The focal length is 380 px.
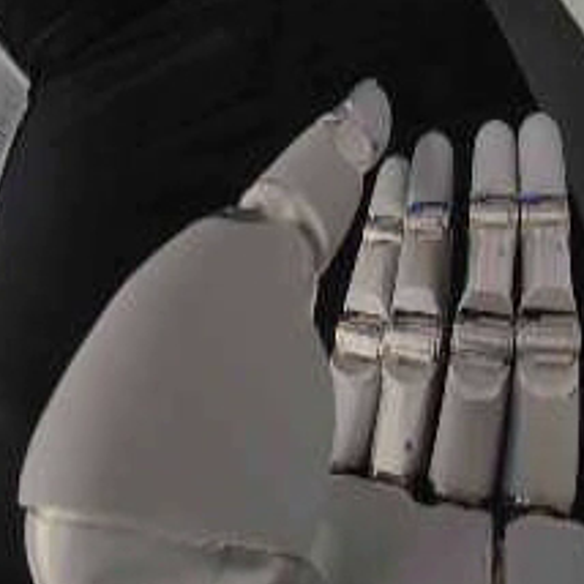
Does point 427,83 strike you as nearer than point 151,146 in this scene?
Yes

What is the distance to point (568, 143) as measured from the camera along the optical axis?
28.3 centimetres

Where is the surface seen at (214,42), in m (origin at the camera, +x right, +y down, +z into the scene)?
(-0.239, -0.605, 1.015)

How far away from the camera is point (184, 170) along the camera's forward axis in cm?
90.8

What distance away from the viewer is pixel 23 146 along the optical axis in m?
1.346

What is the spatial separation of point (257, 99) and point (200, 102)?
0.188m

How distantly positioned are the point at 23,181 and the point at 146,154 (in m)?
0.727

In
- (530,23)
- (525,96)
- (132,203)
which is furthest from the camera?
(132,203)

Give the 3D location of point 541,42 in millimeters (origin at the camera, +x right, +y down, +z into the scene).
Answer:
(247, -192, 283)

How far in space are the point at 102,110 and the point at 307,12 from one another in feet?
2.487

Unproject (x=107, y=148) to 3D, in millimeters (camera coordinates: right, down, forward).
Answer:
(-591, -360, 1069)

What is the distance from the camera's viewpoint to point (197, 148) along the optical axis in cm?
91.0

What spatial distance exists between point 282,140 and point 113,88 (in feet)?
2.561

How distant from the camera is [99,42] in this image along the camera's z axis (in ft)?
4.349

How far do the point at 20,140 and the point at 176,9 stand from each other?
0.898 meters

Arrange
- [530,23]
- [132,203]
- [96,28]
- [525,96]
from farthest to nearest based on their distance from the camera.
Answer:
[96,28]
[132,203]
[525,96]
[530,23]

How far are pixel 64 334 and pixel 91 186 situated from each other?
1.242ft

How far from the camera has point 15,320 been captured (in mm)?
1035

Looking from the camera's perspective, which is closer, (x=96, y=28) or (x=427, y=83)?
(x=427, y=83)

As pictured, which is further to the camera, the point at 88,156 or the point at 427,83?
the point at 88,156

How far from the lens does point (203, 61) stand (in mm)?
1008

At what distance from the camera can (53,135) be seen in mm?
1250

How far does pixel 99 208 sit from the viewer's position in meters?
1.000
